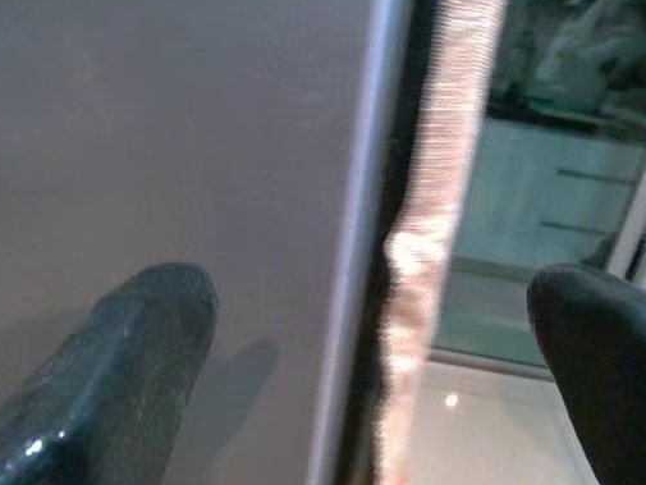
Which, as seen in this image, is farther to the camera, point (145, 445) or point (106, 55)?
point (106, 55)

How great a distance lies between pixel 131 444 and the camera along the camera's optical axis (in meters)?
0.066

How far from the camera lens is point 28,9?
0.186m

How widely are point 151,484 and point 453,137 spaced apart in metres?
0.160

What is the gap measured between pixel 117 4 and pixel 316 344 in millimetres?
151

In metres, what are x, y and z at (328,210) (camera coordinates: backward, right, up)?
(-0.199, 0.002, 0.012)

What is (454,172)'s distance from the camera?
203 mm

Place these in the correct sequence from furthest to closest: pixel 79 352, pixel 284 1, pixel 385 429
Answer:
pixel 385 429, pixel 284 1, pixel 79 352

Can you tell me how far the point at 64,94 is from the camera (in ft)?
0.645

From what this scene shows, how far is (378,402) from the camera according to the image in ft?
0.740

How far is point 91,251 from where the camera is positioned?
22.1 centimetres

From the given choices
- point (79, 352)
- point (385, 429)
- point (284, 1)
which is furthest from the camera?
point (385, 429)

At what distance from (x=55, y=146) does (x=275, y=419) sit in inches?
5.92

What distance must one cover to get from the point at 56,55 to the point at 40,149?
38 millimetres

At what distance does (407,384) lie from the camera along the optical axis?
0.762 ft

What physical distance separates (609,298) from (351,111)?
0.125 m

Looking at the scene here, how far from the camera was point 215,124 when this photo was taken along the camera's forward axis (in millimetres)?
192

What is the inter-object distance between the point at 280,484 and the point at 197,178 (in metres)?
0.157

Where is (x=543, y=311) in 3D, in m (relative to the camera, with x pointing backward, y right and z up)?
(-0.097, 0.041, -0.013)

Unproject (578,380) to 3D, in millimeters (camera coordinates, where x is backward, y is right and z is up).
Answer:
(-83, 41, -22)

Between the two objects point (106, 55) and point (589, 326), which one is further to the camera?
point (106, 55)

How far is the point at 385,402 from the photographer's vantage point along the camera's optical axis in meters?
0.224
